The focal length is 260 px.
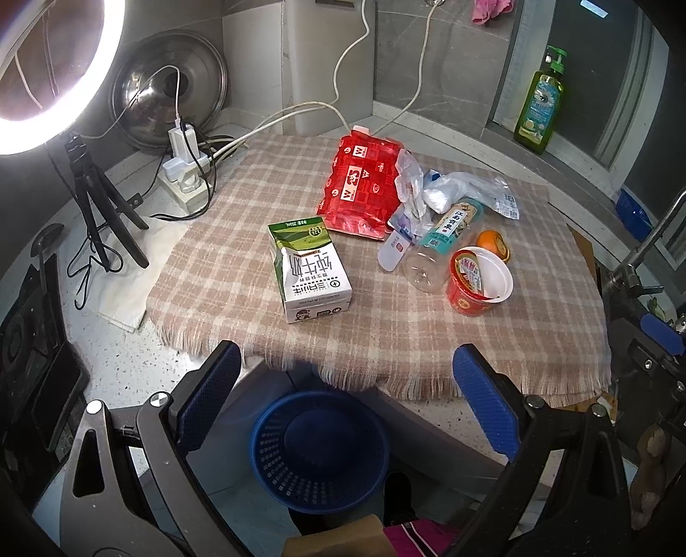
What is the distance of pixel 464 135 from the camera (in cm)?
54.1

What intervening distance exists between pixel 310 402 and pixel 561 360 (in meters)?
0.460

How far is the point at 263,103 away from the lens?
49.7 centimetres

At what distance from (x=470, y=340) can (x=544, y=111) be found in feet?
1.812

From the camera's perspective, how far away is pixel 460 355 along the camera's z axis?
10.3 cm

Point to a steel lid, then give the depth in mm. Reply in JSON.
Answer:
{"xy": [167, 90], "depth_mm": 368}

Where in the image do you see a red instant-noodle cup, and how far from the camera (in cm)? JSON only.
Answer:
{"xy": [480, 281], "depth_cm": 28.1}

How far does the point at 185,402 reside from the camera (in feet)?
0.214

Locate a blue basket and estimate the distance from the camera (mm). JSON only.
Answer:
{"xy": [320, 450], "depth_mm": 571}

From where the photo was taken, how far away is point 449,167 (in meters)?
0.487

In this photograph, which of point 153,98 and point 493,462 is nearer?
point 493,462

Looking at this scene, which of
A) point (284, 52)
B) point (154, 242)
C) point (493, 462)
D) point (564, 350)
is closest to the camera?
point (493, 462)

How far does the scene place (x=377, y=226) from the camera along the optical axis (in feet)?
1.093

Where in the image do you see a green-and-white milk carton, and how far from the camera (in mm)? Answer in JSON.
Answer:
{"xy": [309, 268], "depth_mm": 263}

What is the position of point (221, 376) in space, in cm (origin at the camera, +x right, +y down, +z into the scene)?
(-4.7, 4.0, 8.9)

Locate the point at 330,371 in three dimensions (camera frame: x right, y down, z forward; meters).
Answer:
(-0.013, 0.094, 0.238)

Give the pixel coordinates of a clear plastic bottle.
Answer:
(446, 240)

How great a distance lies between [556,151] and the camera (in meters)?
0.481

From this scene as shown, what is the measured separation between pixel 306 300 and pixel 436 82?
612mm

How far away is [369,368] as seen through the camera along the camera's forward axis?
0.235 m

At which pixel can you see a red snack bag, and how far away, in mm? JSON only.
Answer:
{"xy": [360, 189], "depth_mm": 338}

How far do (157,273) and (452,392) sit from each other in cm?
38.0

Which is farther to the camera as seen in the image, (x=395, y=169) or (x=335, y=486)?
(x=335, y=486)
